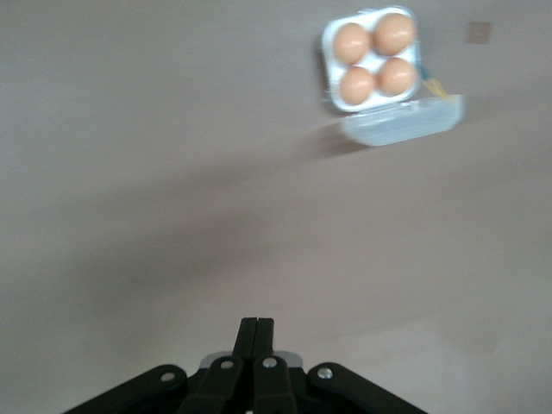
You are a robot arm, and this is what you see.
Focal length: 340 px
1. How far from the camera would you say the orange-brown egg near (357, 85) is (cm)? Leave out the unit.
37.3
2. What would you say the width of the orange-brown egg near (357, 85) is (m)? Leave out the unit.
0.037
